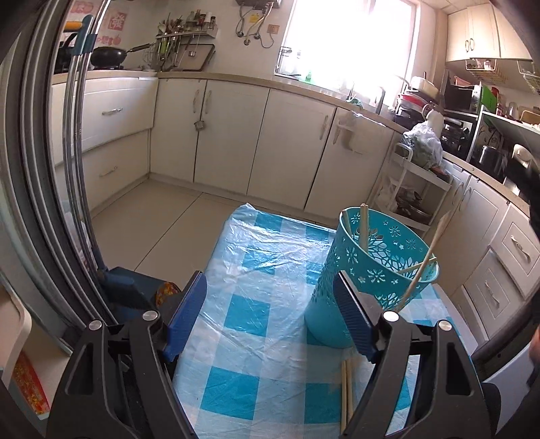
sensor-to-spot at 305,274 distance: 34.8 cm
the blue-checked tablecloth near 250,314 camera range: 26.0 cm
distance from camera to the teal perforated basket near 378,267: 15.6 cm
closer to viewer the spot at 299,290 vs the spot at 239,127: The spot at 299,290
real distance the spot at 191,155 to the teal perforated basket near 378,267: 128.1 cm
